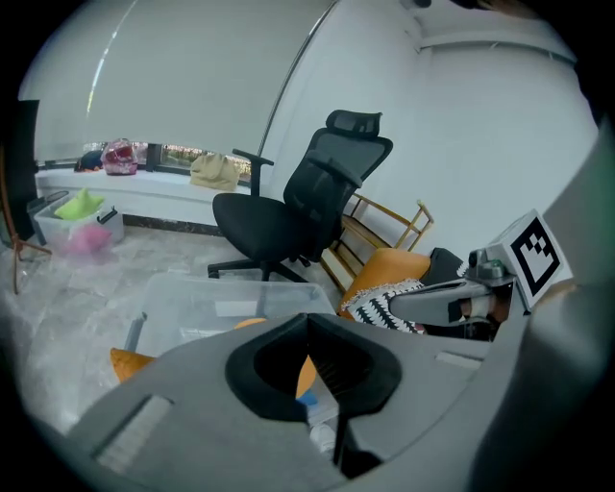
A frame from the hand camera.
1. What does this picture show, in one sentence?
It shows a gripper's view of a bright room with an office chair, plastic bins and assorted household items.
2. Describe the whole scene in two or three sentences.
A wide-angle view shows a room with pale walls, a large window covered by a blind, and a grey marbled floor. An office chair stands near the middle, with clear plastic bins, bags on the window ledge and a wooden-framed rack around it. Gripper parts fill the foreground, and a white block with a black square marker is at the right.
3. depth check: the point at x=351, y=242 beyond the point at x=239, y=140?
Yes
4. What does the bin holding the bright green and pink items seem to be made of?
Clear plastic
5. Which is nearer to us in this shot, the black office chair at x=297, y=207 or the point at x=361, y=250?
black office chair at x=297, y=207
